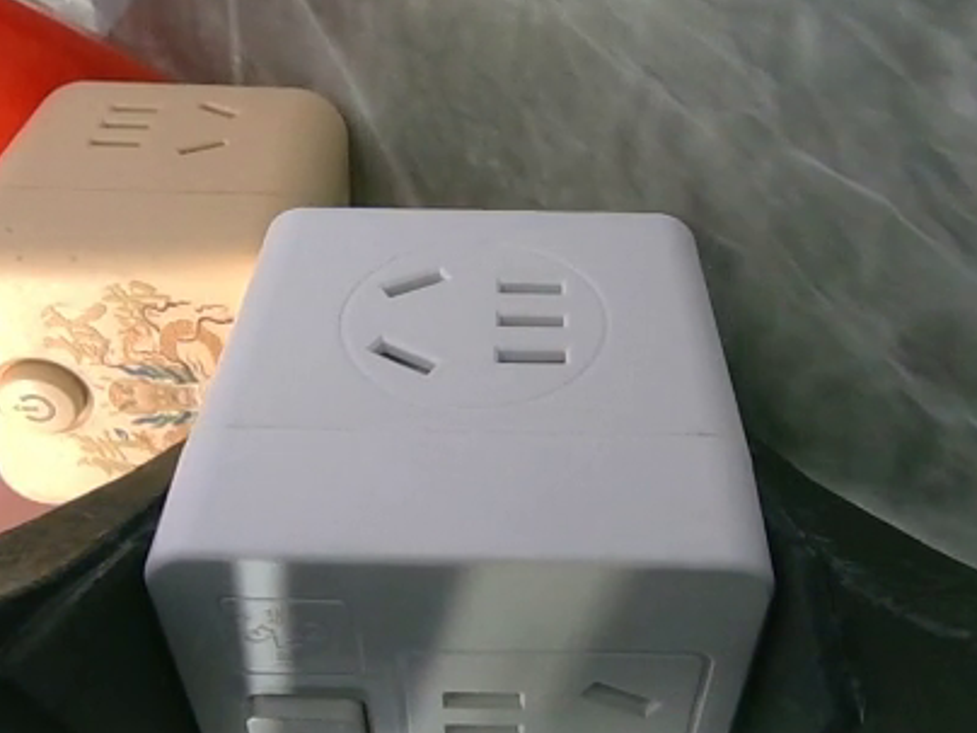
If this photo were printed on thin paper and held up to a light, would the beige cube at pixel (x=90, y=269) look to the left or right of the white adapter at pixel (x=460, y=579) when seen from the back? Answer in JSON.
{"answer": "right"}
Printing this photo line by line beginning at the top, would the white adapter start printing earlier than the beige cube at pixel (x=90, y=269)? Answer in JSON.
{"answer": "no"}
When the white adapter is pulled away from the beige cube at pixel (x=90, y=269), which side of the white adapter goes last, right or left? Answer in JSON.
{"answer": "left"}
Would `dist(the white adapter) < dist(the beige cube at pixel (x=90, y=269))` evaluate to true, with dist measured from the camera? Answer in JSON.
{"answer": "yes"}
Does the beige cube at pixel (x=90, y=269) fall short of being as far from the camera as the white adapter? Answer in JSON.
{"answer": "no"}
